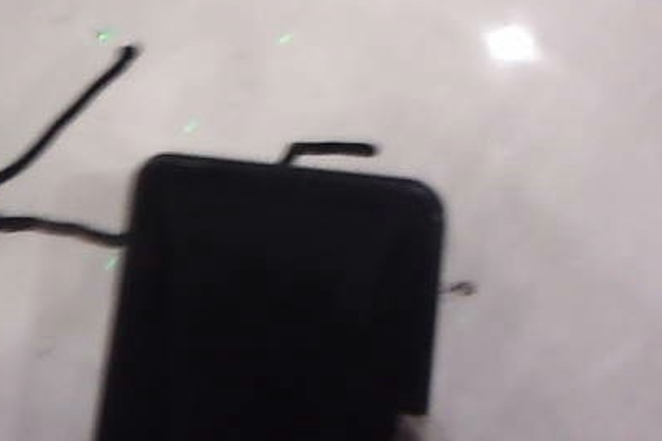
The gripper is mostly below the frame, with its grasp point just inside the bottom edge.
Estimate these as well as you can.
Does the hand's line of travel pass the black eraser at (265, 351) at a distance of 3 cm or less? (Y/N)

Y

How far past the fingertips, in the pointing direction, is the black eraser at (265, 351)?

about 2.9 cm

